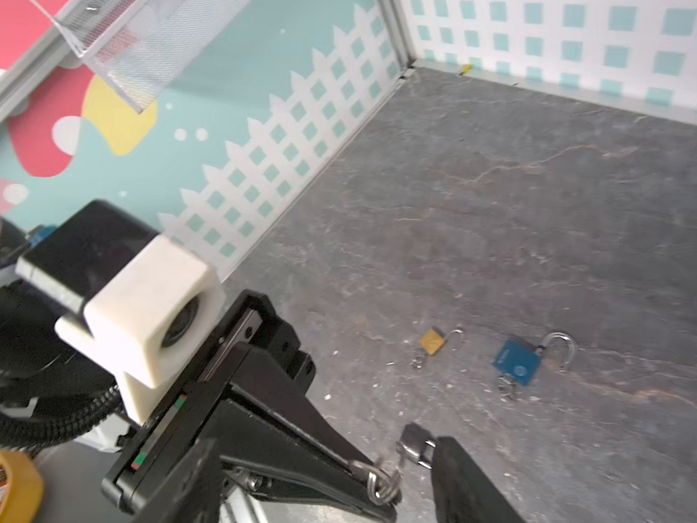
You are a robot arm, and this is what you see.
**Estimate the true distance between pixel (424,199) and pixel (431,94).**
24.5 cm

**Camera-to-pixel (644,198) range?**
45.1 cm

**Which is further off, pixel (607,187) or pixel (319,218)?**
Pixel (319,218)

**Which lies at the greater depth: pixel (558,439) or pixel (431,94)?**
Pixel (431,94)

